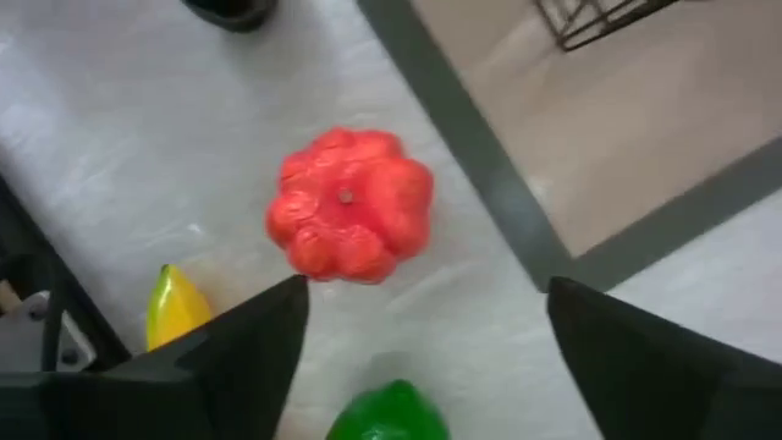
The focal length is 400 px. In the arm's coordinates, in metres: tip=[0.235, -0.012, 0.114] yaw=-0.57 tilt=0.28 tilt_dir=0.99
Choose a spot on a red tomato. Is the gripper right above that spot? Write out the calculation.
Red tomato: pixel (351, 220)
Spot straight below the gripper: (417, 255)
Offset right in the picture ≈ -0.027 m
Offset up in the picture ≈ 0.017 m
Picture right, in the arm's axes = (cos(yaw), sin(yaw)) = (cos(-0.57), sin(-0.57)) = (0.842, -0.540)
Picture up, in the arm's axes = (-sin(yaw), cos(yaw)) = (0.540, 0.842)
Move = offset right × picture right + offset up × picture up = -0.027 × (0.842, -0.540) + 0.017 × (0.540, 0.842) = (-0.014, 0.029) m
New position = tip + move = (0.235, -0.012) + (-0.014, 0.029) = (0.221, 0.017) m
Length of the move = √((-0.014)² + 0.029²) = 0.032 m
Lined up (within 0.02 m)? 0.032 ≥ 0.02, so no
